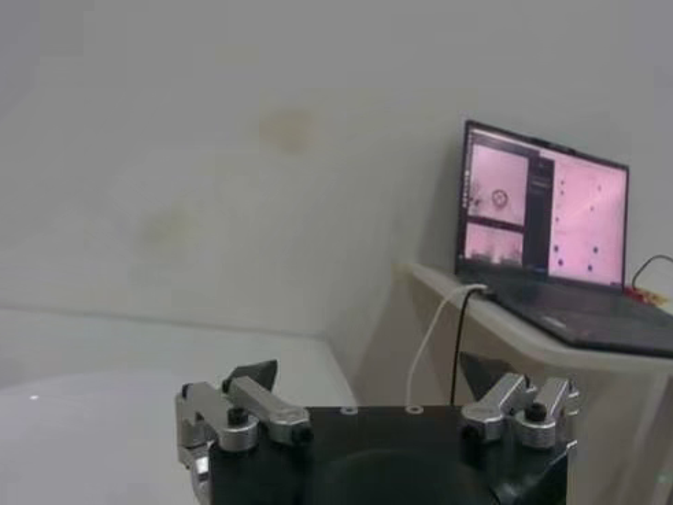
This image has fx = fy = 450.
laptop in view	true
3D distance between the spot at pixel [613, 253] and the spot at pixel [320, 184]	54.5 cm
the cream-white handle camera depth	no cream-white handle visible
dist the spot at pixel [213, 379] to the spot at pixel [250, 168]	31.0 cm
